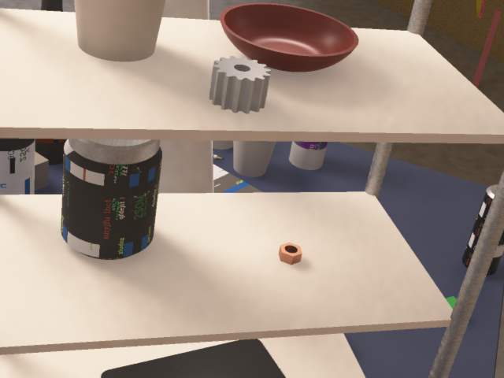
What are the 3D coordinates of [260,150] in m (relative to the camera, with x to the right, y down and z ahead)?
(0.014, -0.062, 1.331)

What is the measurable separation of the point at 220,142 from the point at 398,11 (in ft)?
13.215

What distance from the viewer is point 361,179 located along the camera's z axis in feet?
4.646

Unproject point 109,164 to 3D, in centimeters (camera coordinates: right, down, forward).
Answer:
(-9.7, -1.6, 55.5)

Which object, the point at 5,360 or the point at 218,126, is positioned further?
the point at 5,360

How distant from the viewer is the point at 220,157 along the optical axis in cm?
139.4

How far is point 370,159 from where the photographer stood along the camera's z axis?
148.4 cm

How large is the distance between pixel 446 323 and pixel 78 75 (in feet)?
1.044

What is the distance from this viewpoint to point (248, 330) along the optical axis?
55.6cm

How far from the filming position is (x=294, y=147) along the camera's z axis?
1409mm

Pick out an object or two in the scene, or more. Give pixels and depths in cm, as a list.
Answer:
- nut (290, 253): 62.5 cm
- jar (109, 195): 56.2 cm

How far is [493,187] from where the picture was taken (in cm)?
117.9

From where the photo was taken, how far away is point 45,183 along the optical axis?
1242mm

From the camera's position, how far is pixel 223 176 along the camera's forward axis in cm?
132.2

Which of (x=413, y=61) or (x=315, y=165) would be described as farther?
(x=315, y=165)

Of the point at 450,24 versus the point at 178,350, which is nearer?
the point at 178,350

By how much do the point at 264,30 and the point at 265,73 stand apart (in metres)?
0.113

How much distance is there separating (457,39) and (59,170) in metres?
4.005
